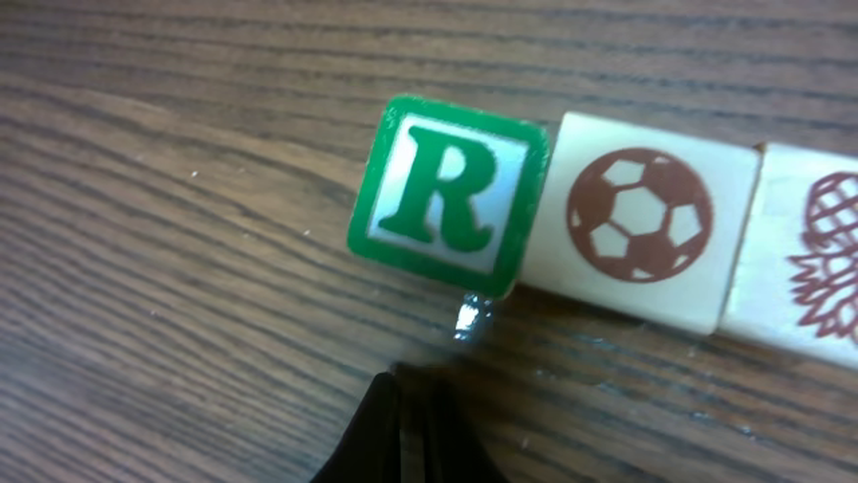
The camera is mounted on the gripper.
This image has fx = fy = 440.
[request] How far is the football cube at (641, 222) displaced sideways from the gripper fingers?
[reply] 3.4 centimetres to the right
